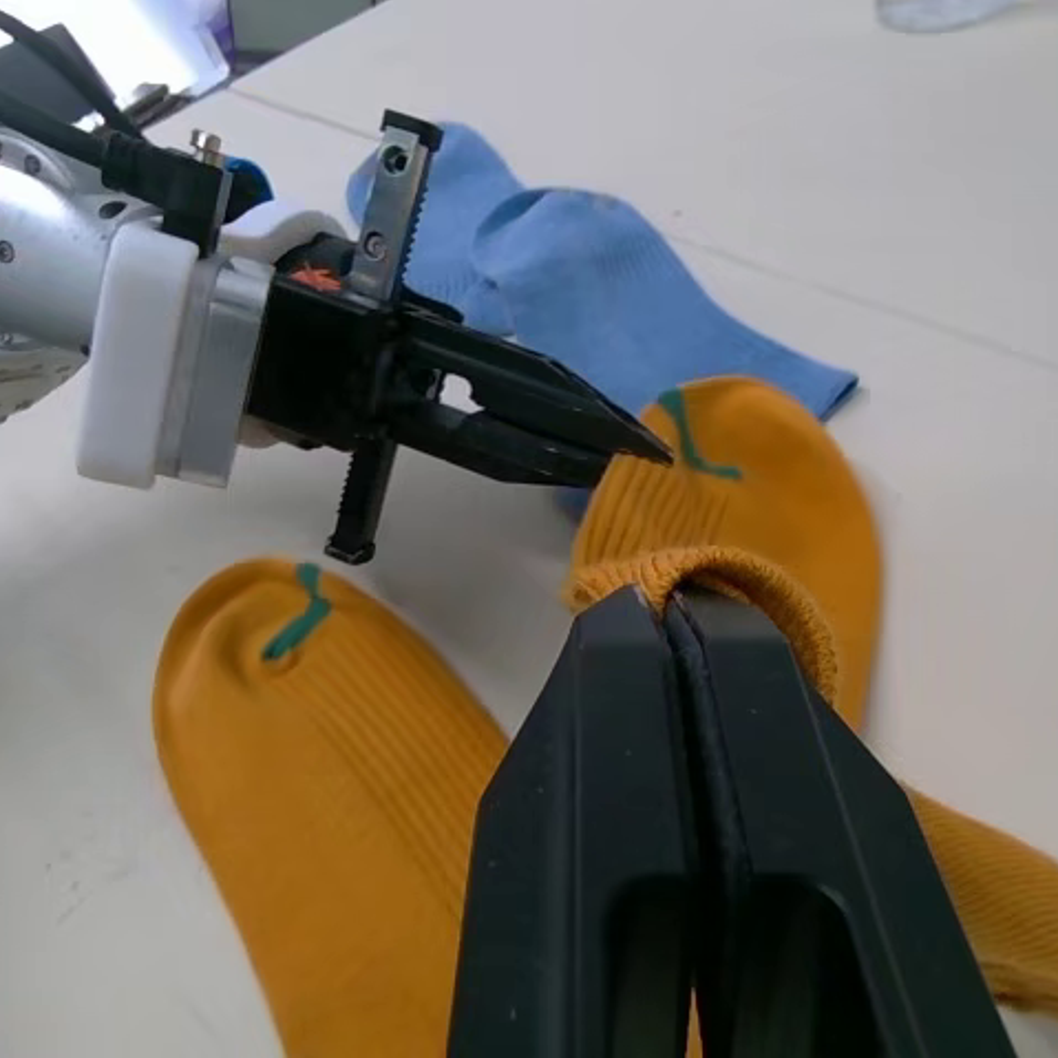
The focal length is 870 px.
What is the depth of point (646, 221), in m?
0.357
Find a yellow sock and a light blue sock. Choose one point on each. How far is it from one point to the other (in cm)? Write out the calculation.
Yellow sock: pixel (330, 758), depth ~ 21.8 cm
Light blue sock: pixel (471, 180), depth ~ 42.3 cm
Offset across the image ~ 22.9 cm
Depth offset = 42.3 - 21.8 = 20.5 cm
Total distance = sqrt(offset across the image**2 + depth offset**2) = sqrt(22.9**2 + 20.5**2) = 30.7 cm
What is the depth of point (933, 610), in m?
0.220
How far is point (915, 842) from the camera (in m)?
0.061
